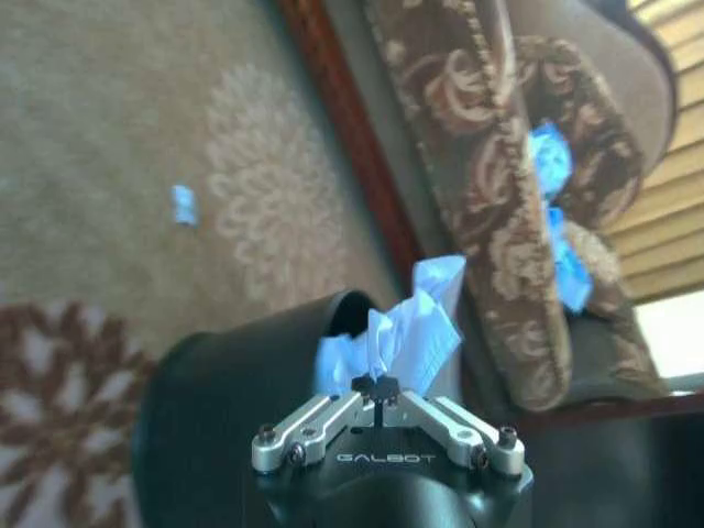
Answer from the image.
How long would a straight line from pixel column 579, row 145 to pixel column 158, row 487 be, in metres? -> Around 1.548 metres.
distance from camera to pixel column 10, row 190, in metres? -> Somewhere near 0.361 metres.
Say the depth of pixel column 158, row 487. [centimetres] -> Somewhere near 40.0 centimetres.
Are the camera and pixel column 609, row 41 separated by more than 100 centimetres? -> yes
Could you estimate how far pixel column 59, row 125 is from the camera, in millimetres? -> Looks like 410 millimetres.
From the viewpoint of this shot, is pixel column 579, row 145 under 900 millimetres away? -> no
